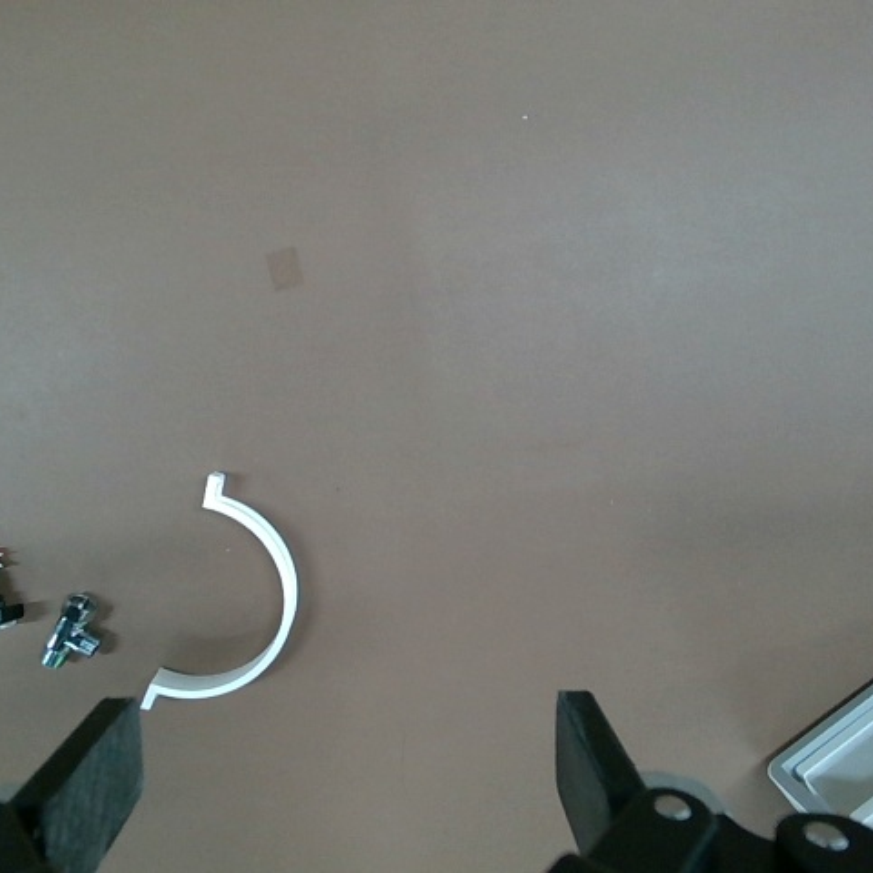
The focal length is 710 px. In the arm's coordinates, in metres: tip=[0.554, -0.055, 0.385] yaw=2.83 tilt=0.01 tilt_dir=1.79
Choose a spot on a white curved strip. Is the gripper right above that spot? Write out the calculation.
White curved strip: at (290, 597)
Going straight down, the gripper lands at: (382, 475)
Offset right in the image ≈ -0.073 m
Offset up in the image ≈ -0.091 m
Image right, in the arm's axes = (cos(yaw), sin(yaw)) = (cos(2.83), sin(2.83)) = (-0.952, 0.307)
Image up, in the arm's axes = (-sin(yaw), cos(yaw)) = (-0.307, -0.952)
Move = offset right × image right + offset up × image up = -0.073 × (-0.952, 0.307) + (-0.091) × (-0.307, -0.952) = (0.097, 0.064) m
Target = tip + move = (0.554, -0.055) + (0.097, 0.064) = (0.651, 0.009) m
Distance to move = √(0.097² + 0.064²) = 0.116 m
Lined up (within 0.02 m)? 0.116 ≥ 0.02, so no
